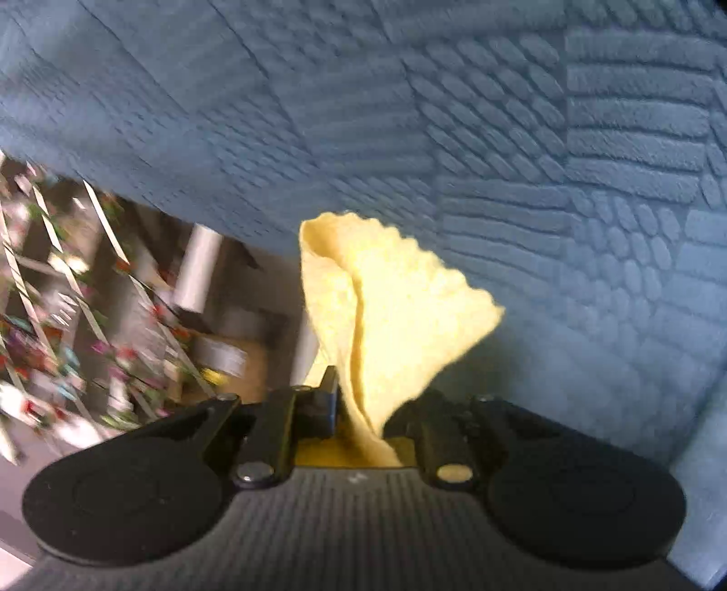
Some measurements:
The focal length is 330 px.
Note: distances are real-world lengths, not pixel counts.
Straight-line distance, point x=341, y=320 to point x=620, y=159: 12.0 cm.
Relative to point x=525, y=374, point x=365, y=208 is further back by 3.4 cm.
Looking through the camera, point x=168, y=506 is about 4.2 cm away.
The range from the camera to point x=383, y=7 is 8.0 cm.
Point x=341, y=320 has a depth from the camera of 11.2 cm.
